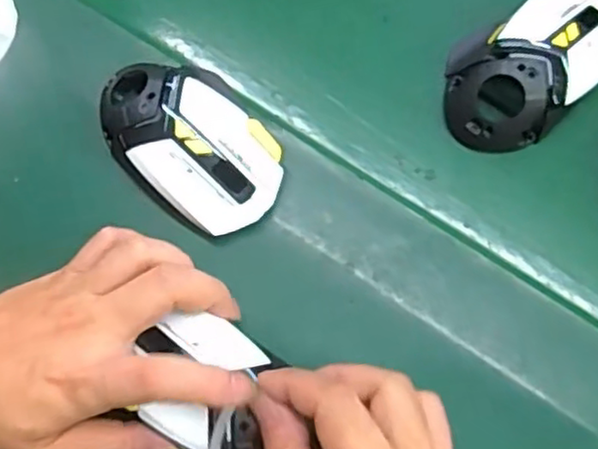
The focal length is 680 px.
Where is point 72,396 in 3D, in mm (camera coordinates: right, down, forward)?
(-103, 78, 311)

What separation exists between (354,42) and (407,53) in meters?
0.034

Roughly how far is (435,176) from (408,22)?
103 mm

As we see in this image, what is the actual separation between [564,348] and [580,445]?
0.165ft

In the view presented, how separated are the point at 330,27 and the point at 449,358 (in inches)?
8.46

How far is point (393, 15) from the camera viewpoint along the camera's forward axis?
1.412 ft

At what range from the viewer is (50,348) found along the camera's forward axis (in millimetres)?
319

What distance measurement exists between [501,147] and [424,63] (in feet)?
0.229

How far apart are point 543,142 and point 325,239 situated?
144mm

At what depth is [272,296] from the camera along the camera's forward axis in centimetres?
38.2

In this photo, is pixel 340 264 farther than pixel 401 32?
No

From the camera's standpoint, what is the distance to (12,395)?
1.025ft

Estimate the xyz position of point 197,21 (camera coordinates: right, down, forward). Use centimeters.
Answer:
(-6.4, -12.9, 42.8)

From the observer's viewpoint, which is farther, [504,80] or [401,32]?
[401,32]

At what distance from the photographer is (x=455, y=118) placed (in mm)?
401

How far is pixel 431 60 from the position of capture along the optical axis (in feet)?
1.373

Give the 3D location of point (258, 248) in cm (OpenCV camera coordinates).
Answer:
(-2.3, 1.3, 38.4)

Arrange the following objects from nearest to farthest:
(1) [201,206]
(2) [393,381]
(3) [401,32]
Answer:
(2) [393,381]
(1) [201,206]
(3) [401,32]

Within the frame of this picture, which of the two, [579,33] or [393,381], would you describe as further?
[579,33]

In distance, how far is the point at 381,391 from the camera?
307 millimetres

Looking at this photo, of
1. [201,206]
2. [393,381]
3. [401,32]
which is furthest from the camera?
[401,32]

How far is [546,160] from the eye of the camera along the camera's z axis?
0.405 m

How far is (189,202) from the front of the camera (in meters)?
0.364
